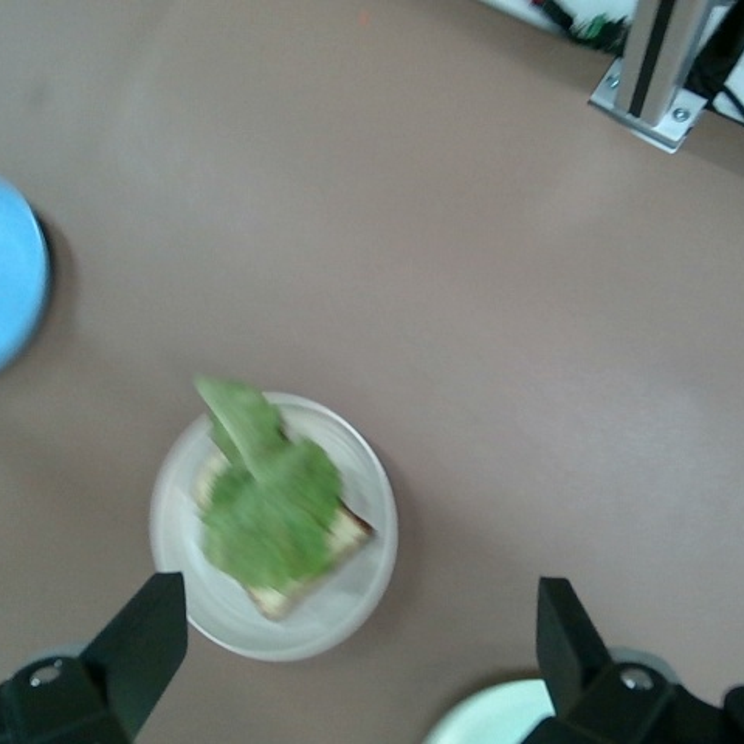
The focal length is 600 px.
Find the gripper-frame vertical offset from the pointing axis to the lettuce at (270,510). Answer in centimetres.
7.9 cm down
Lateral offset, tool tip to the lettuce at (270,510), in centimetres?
9.1 cm left
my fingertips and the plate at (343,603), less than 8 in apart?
nope
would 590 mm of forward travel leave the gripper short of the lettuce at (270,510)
nope
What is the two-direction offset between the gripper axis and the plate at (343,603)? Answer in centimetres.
3.5 cm left and 14.8 cm down
